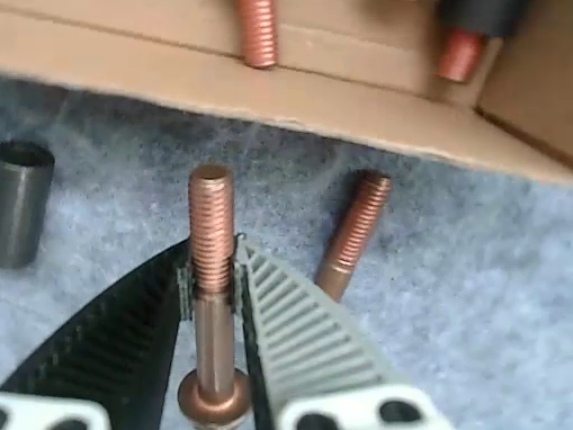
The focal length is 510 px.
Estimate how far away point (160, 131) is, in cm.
14.6
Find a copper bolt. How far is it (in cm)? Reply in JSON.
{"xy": [213, 206], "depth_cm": 11.0}
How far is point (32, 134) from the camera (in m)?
0.146
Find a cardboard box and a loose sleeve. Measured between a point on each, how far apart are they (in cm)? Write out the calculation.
Cardboard box: at (194, 74), depth ≈ 11.1 cm
Loose sleeve: at (14, 204), depth ≈ 13.9 cm
Difference across the image ≈ 5.8 cm
Depth difference = 13.9 - 11.1 = 2.8 cm
Straight-line distance = √(difference across the image² + depth difference²) = √(5.8² + 2.8²) = 6.4 cm
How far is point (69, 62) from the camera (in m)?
0.099
